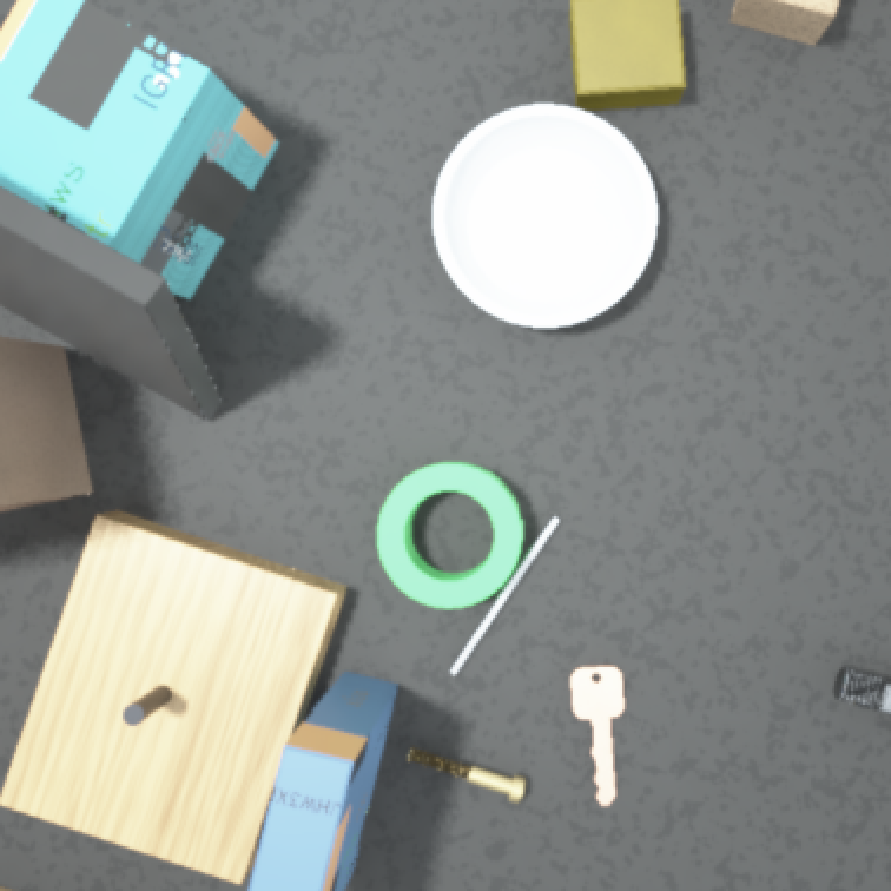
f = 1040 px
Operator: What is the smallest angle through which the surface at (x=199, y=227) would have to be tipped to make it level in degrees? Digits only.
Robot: 90
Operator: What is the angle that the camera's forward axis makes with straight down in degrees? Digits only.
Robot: 6
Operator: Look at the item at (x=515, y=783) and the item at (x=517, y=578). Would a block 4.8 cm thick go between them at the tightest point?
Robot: Nope.
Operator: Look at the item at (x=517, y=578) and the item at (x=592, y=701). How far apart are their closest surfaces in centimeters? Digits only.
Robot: 3.5
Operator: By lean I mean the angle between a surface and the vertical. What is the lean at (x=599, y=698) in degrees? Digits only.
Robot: 90
